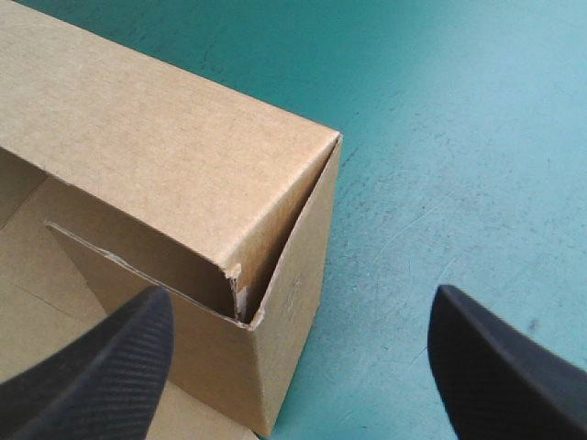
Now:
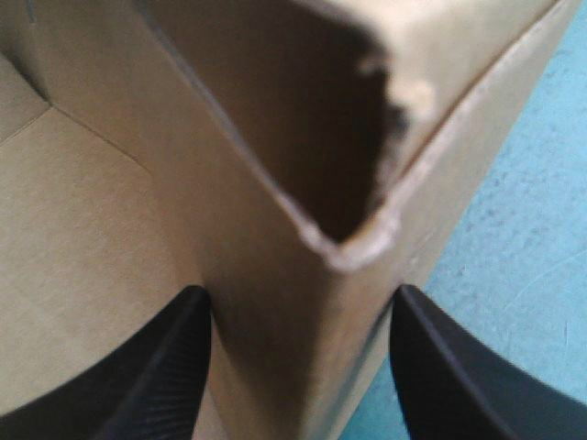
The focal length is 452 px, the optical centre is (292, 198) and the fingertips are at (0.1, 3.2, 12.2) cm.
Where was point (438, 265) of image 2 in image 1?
[332, 241]
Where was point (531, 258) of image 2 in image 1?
[387, 228]
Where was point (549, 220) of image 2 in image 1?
[396, 203]
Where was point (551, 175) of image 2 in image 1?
[396, 175]
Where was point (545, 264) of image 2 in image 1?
[395, 230]
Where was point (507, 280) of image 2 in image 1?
[374, 243]
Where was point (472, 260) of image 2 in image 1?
[352, 235]
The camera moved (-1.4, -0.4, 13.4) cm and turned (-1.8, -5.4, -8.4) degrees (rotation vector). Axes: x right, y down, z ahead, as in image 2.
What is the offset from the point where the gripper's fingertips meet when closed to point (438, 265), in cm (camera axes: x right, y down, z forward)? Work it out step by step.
In image 1: (332, 241)
Lens distortion: small
Without the rotation = (332, 241) rotated by (1.8, 5.4, 8.4) degrees = (369, 236)
Parallax in x = 369 - 438 = -69 px
Pixels from centre = 369 - 292 = 77 px
Depth = (focal length × move right - pixels from centre × move ahead) / parallax = (452 × (-1.4) - 77 × 13.4) / (-69) = (-632.8 - 1031.8) / (-69) = -1664.6 / (-69) = 24.1 cm
Right of the camera = (x - centre x) × depth / focal length = (438 - 292) × 24.1 / 452 = 7.8 cm
Down from the camera = (y - centre y) × depth / focal length = (265 - 198) × 24.1 / 452 = 3.6 cm
From the fingertips = (right, down, depth) - fingertips = (7.8, 3.6, 24.1) - (0.1, 3.2, 12.2) = (7.7, 0.4, 11.9) cm
Between the fingers? no
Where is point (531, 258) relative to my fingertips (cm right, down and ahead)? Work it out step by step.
In image 1: (387, 228)
Lens distortion: small
Without the rotation = (387, 228) rotated by (1.8, 5.4, 8.4) degrees = (428, 231)
Parallax in x = 428 - 531 = -103 px
Pixels from centre = 428 - 292 = 136 px
Depth = (focal length × move right - pixels from centre × move ahead) / parallax = (452 × (-1.4) - 136 × 13.4) / (-103) = (-632.8 - 1822.4) / (-103) = -2455.2 / (-103) = 23.8 cm
Right of the camera ≈ 12.4 cm
Down from the camera ≈ 3.1 cm
From the fingertips = (right, down, depth) - fingertips = (12.4, 3.1, 23.8) - (0.1, 3.2, 12.2) = (12.3, -0.1, 11.6) cm
Between the fingers? no
